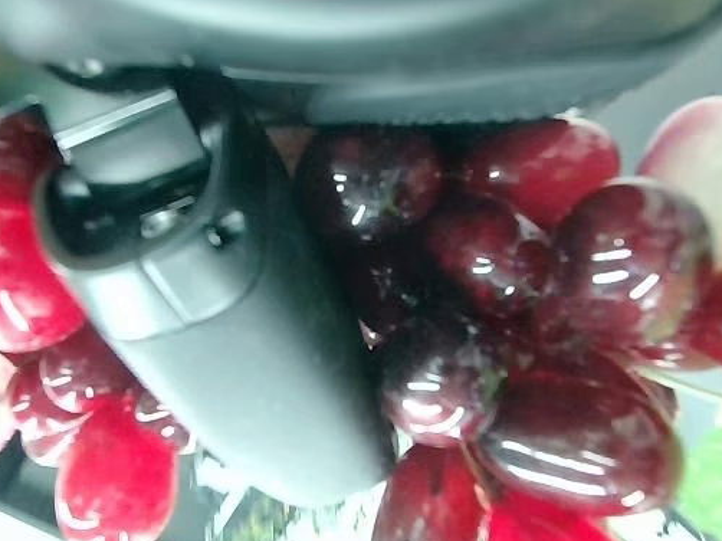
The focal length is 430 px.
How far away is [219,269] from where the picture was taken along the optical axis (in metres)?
0.054

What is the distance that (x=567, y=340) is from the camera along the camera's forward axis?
0.259 ft

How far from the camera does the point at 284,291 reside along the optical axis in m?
0.060

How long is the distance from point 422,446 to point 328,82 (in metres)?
0.071

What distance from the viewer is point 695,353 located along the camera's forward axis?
83 millimetres

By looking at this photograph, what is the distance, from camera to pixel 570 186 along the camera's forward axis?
0.080m

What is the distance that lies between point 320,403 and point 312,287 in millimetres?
20

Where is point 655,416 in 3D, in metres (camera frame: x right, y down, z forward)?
(0.050, 0.025, 0.077)

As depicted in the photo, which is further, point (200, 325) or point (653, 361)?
point (653, 361)

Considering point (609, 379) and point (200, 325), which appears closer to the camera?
point (200, 325)

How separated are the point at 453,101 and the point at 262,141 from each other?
0.027 m

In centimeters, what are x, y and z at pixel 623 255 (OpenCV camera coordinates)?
(4.0, -0.2, 7.0)

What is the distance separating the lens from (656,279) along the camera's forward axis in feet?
0.228

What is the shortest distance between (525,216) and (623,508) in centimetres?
5.2

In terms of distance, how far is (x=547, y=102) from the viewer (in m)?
0.064

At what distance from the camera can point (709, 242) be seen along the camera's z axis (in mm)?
72

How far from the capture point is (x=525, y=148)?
3.16 inches

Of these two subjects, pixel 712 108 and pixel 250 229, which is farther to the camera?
pixel 712 108

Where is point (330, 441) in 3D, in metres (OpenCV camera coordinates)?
(-0.006, 0.030, 0.076)

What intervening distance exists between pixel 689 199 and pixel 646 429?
3.8cm
